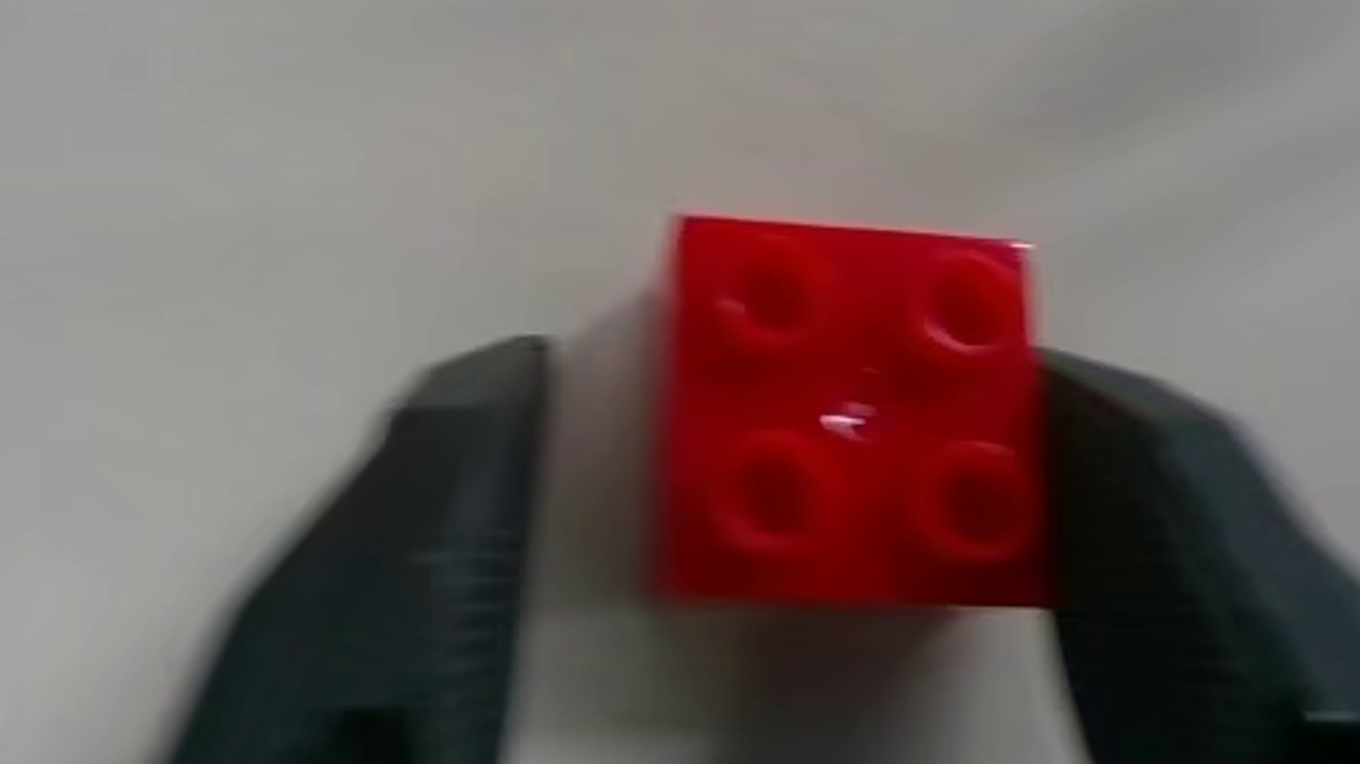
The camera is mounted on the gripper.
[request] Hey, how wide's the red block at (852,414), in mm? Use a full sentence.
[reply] The real width of the red block at (852,414) is roughly 32 millimetres.
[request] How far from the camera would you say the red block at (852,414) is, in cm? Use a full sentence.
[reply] From where the picture was taken, the red block at (852,414) is about 9.1 centimetres away.
